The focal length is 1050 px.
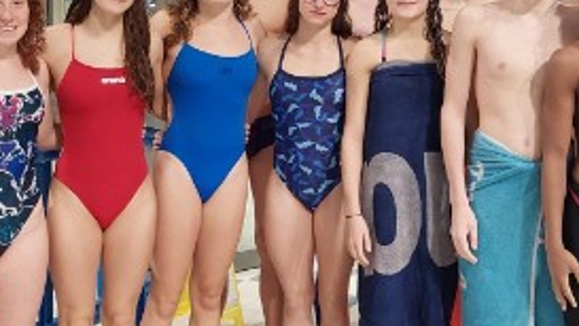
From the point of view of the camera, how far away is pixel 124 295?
3.06 m

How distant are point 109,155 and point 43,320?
981mm

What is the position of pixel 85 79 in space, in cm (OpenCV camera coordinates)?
(-56, -23, 292)

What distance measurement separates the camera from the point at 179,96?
10.4 ft

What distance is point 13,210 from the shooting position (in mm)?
2755

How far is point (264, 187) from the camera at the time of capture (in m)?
3.82

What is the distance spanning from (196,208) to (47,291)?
0.74 meters

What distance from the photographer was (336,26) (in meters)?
3.32

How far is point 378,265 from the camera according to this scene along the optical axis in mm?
3146

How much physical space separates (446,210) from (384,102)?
37 cm

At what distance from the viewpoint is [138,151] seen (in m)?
3.01

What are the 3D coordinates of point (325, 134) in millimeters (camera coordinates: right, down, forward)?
(112, -88, 3242)

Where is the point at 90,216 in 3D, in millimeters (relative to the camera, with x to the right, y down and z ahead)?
(-553, 151, 2944)

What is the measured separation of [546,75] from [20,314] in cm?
153

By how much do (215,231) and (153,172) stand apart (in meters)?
0.27

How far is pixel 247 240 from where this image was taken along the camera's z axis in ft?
21.0

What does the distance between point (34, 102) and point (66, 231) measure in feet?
1.24

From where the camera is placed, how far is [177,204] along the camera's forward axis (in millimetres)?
3168
